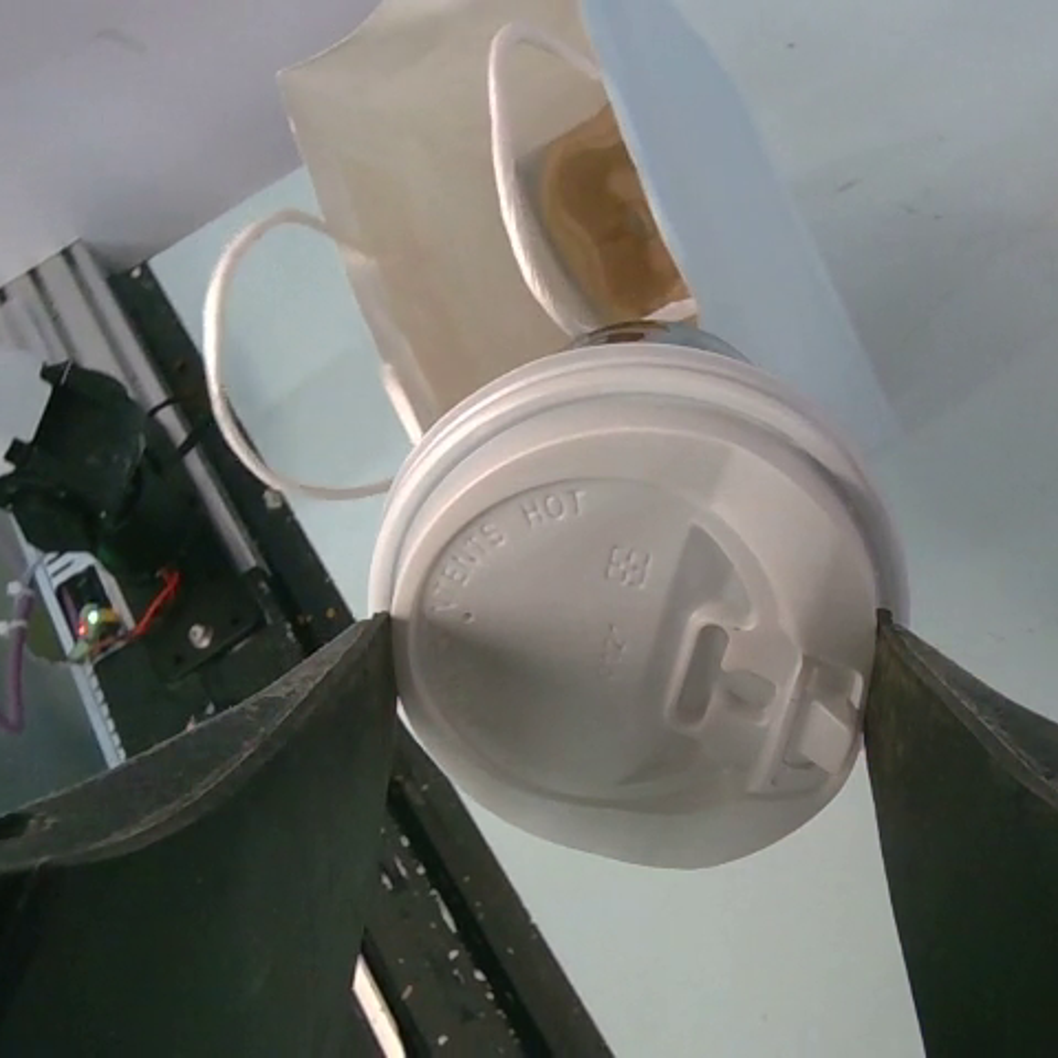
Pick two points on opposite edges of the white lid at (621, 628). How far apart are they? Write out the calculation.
Physical size ≈ 8.0 cm
Edge pixels: (553, 838), (711, 356)
Apparent size = √((711 − 553)² + (838 − 356)²) = 507 px
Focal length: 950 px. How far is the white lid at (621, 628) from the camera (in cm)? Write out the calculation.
Distance = focal length × physical size ÷ apparent size = 950 × 8.0 ÷ 507 = 15.0 cm
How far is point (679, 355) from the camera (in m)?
0.139
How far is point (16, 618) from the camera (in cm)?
60.8
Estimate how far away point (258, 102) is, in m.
0.771
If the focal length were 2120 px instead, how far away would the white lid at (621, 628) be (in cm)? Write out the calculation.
Distance = focal length × physical size ÷ apparent size = 2120 × 8.0 ÷ 507 = 33.5 cm
